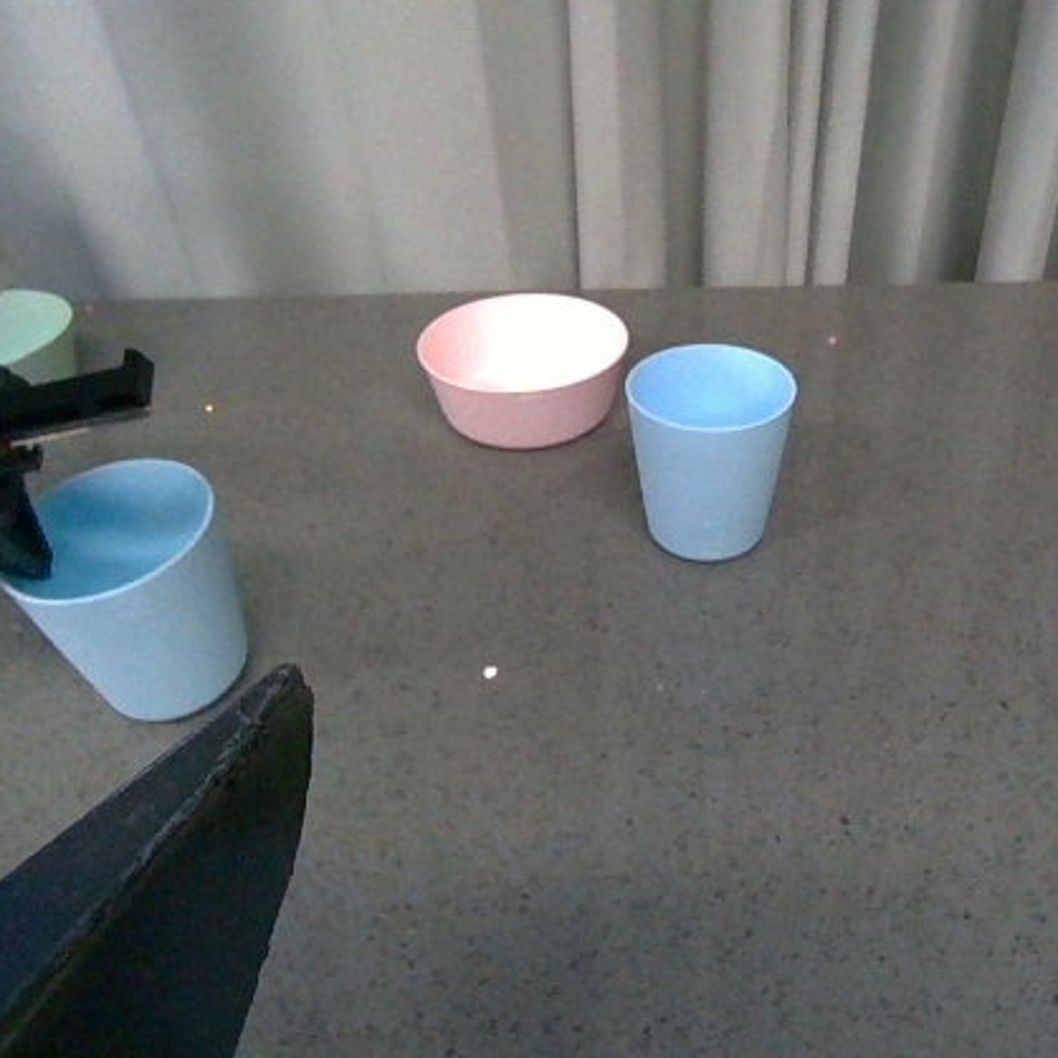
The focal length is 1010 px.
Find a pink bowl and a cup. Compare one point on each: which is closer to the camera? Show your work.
Pink bowl: pixel (520, 368), depth ≈ 62.5 cm
Cup: pixel (709, 406), depth ≈ 49.3 cm
Depths: 49.3 < 62.5
Answer: cup
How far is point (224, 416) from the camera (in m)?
0.588
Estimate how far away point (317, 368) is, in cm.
63.8
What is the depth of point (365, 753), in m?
0.381
